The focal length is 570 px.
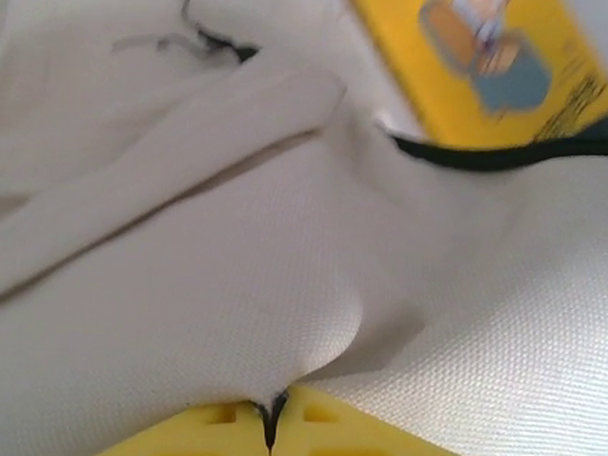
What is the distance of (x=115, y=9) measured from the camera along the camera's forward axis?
28.9 cm

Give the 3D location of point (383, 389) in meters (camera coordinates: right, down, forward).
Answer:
(0.013, 0.026, 0.095)

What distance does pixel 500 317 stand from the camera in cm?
10.6

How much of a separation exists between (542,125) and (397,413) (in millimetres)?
332

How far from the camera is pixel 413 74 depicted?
34.9 centimetres

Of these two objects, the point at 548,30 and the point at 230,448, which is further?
the point at 548,30

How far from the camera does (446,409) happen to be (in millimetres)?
99

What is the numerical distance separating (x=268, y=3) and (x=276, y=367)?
28.5 cm

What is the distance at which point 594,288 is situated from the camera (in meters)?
0.11

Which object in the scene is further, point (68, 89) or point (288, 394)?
point (68, 89)

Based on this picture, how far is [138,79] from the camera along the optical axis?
0.29m

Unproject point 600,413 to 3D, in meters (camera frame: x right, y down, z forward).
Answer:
(0.056, 0.035, 0.112)

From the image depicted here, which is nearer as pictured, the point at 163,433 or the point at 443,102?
the point at 163,433

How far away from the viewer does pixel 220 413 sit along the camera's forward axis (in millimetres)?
82

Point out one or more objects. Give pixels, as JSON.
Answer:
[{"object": "cream cloth", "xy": [164, 294]}]

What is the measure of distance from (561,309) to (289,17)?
0.887ft

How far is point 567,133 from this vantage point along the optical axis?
15.19 inches

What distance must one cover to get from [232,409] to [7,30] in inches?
10.23
